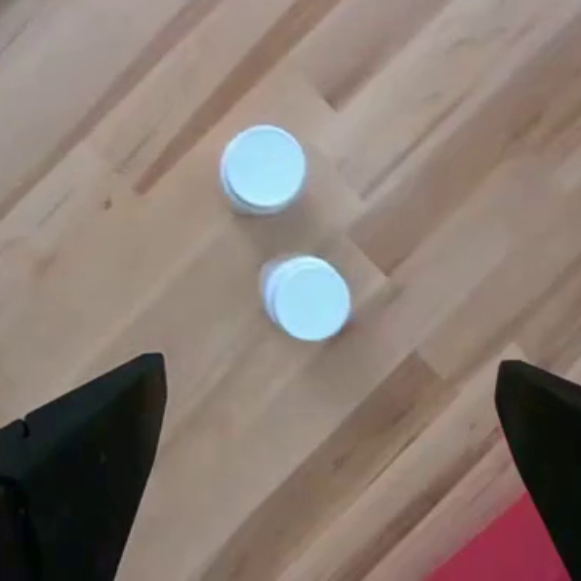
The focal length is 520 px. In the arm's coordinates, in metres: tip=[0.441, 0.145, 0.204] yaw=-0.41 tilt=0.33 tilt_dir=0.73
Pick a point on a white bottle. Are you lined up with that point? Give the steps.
White bottle: pixel (262, 160)
Spot straight below the gripper: (274, 322)
Error right in the image ≈ -0.006 m
Error up in the image ≈ 0.072 m
Image right, in the arm's axes = (cos(yaw), sin(yaw)) = (cos(-0.41), sin(-0.41)) = (0.917, -0.399)
Image up, in the arm's axes = (-sin(yaw), cos(yaw)) = (0.399, 0.917)
Move = error right × image right + error up × image up = -0.006 × (0.917, -0.399) + 0.072 × (0.399, 0.917) = (0.023, 0.068) m
New position = tip + move = (0.441, 0.145) + (0.023, 0.068) = (0.464, 0.213) m
Length of the move = √(0.023² + 0.068²) = 0.072 m
Lined up (within 0.02 m)? 0.072 ≥ 0.02, so no
